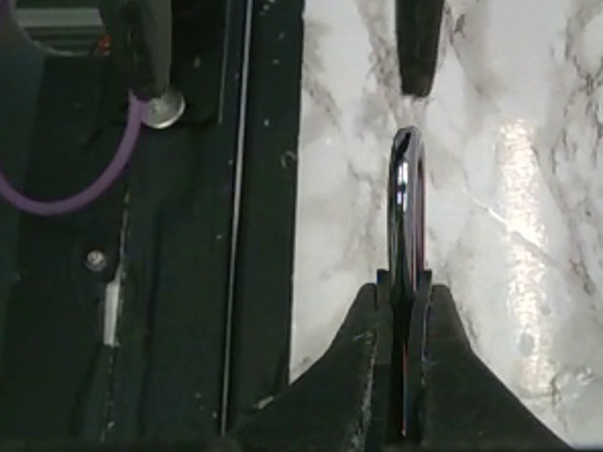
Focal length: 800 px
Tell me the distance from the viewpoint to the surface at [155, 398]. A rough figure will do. 46cm
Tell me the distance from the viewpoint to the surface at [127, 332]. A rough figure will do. 48cm
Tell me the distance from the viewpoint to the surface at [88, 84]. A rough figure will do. 53cm
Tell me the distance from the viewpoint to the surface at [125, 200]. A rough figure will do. 50cm
